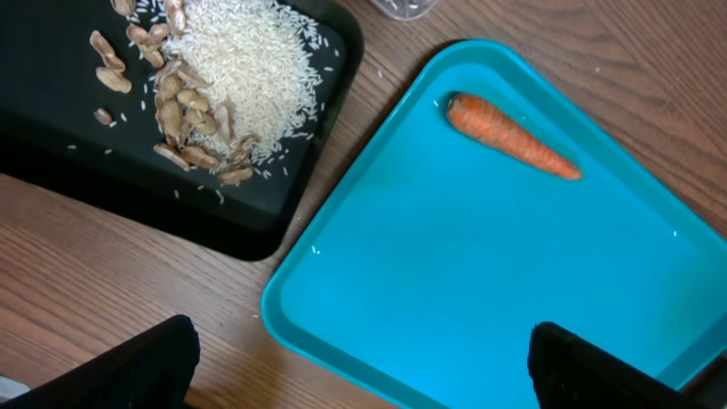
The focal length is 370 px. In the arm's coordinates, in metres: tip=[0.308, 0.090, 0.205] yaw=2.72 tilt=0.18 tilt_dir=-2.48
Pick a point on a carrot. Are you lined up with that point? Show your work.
Carrot: pixel (478, 119)
Going straight down, the gripper lands at: (341, 171)
Error right in the image ≈ 0.099 m
Error up in the image ≈ 0.043 m
Image right, in the arm's axes = (cos(yaw), sin(yaw)) = (cos(2.72), sin(2.72)) = (-0.912, 0.409)
Image up, in the arm's axes = (-sin(yaw), cos(yaw)) = (-0.409, -0.912)
Move = error right × image right + error up × image up = 0.099 × (-0.912, 0.409) + 0.043 × (-0.409, -0.912) = (-0.108, 0.001) m
Target = tip + move = (0.308, 0.090) + (-0.108, 0.001) = (0.200, 0.091) m
Length of the move = √((-0.108)² + 0.001²) = 0.108 m
Lined up (within 0.02 m)? 0.108 ≥ 0.02, so no
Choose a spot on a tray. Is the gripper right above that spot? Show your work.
Tray: pixel (458, 249)
Going straight down, the gripper lands at: (341, 171)
Error right in the image ≈ 0.102 m
Error up in the image ≈ -0.071 m
Image right, in the arm's axes = (cos(yaw), sin(yaw)) = (cos(2.72), sin(2.72)) = (-0.912, 0.409)
Image up, in the arm's axes = (-sin(yaw), cos(yaw)) = (-0.409, -0.912)
Move = error right × image right + error up × image up = 0.102 × (-0.912, 0.409) + (-0.071) × (-0.409, -0.912) = (-0.064, 0.106) m
Target = tip + move = (0.308, 0.090) + (-0.064, 0.106) = (0.244, 0.196) m
Length of the move = √((-0.064)² + 0.106²) = 0.124 m
Lined up (within 0.02 m)? 0.124 ≥ 0.02, so no
